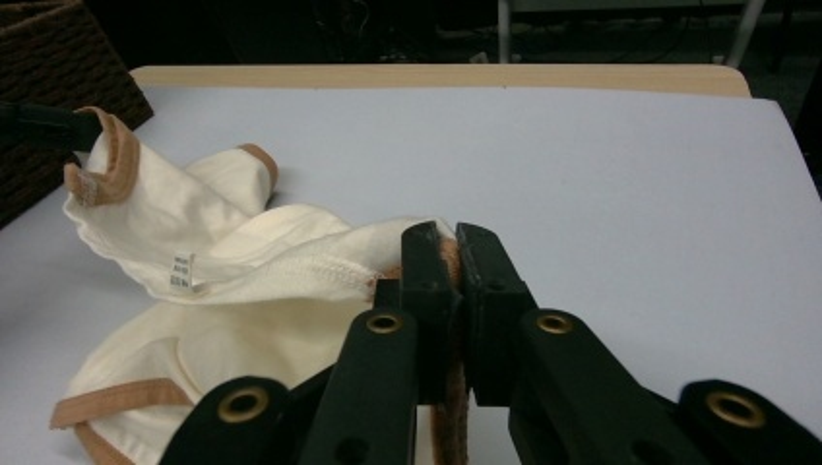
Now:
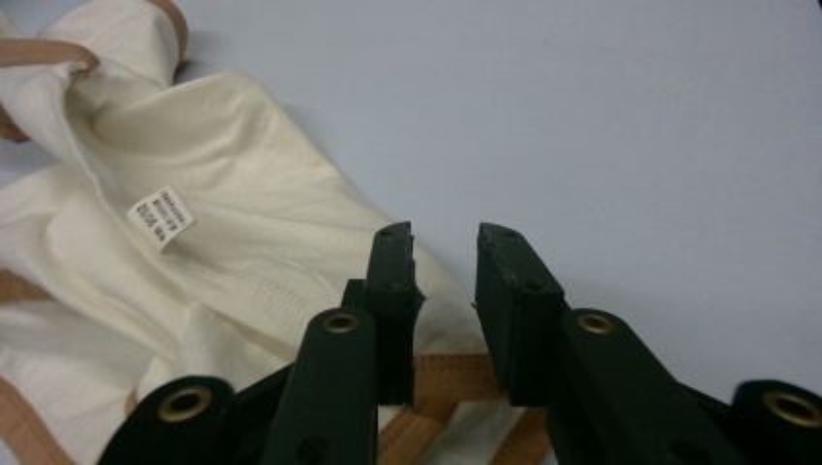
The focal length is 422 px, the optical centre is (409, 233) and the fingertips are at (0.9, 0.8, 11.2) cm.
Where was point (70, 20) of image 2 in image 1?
[195, 168]
